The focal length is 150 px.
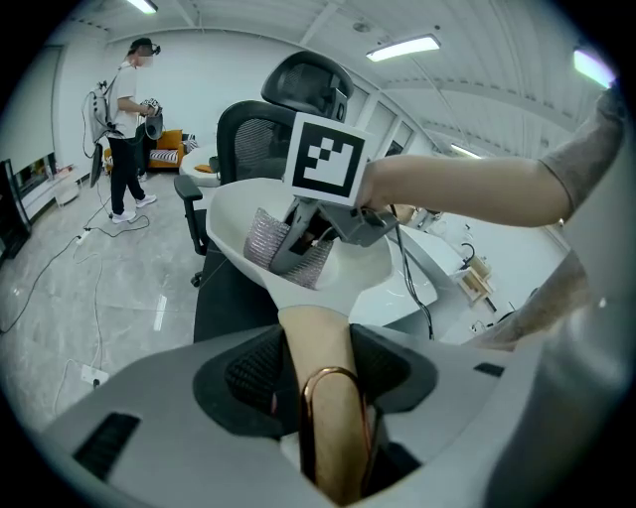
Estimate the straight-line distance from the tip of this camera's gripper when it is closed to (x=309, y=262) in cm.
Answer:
10.9

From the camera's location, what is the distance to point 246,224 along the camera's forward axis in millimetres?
261

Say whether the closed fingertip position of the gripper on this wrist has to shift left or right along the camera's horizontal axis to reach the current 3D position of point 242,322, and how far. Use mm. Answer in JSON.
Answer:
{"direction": "left", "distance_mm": 102}

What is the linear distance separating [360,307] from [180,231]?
1706 millimetres

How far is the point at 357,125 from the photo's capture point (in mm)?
2799

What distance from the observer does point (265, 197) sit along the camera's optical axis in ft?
1.011

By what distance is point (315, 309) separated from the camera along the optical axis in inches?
4.26

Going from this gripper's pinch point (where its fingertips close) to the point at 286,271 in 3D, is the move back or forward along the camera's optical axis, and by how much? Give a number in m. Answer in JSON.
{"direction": "forward", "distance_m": 0.094}

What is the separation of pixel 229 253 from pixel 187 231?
5.283 ft

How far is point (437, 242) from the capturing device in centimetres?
156.4

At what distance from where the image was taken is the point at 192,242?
3.736 ft

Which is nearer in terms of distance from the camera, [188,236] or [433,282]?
[433,282]

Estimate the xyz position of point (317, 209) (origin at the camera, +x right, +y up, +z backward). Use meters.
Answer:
(0.001, 0.040, -0.137)

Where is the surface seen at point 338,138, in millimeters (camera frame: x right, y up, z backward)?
(16, 87, -97)

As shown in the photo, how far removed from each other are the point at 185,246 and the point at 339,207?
60.06 inches

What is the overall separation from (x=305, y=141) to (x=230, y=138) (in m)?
0.296

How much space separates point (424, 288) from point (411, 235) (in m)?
1.203

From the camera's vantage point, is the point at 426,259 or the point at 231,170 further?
the point at 426,259

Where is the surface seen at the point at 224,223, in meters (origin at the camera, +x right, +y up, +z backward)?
(-0.134, 0.042, -0.195)

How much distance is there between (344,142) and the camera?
99 millimetres

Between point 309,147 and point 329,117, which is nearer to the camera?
point 309,147

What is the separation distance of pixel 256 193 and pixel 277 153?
0.180 meters

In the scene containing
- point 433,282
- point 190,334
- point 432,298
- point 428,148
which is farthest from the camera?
point 428,148

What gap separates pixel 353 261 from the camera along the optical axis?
0.288 m

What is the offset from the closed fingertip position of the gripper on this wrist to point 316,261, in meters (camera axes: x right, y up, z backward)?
(-0.009, 0.040, -0.103)

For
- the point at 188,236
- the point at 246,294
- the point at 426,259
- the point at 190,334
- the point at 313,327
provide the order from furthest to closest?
the point at 188,236
the point at 190,334
the point at 426,259
the point at 246,294
the point at 313,327

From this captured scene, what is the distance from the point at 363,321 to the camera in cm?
23.6
